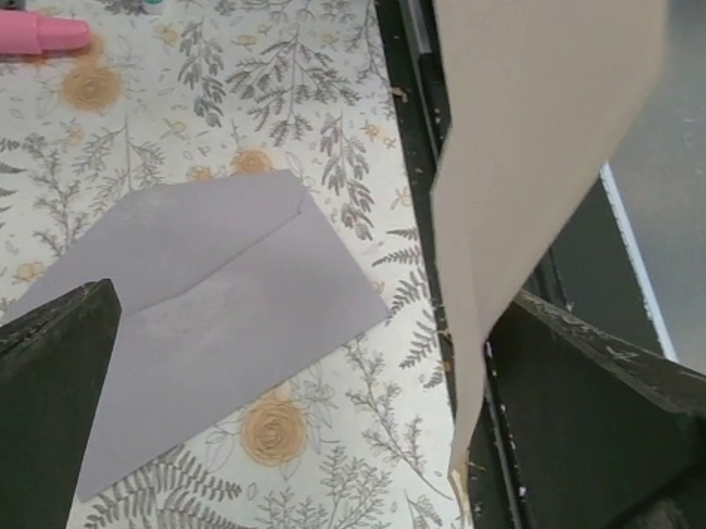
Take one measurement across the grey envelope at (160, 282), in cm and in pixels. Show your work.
True size ≈ 16.2 cm
Opposite edges: (114, 207), (237, 408)
Size in pixels = √((237 − 114)² + (408 − 207)²) = 236 px
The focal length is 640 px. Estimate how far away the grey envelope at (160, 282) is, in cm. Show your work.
Distance = focal length × true size / size in pixels = 640 × 16.2 / 236 = 43.9 cm
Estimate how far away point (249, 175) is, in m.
0.465
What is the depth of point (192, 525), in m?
0.363
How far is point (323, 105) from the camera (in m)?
0.503
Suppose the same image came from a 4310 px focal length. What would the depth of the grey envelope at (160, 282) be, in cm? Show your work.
Distance = focal length × true size / size in pixels = 4310 × 16.2 / 236 = 295.9 cm
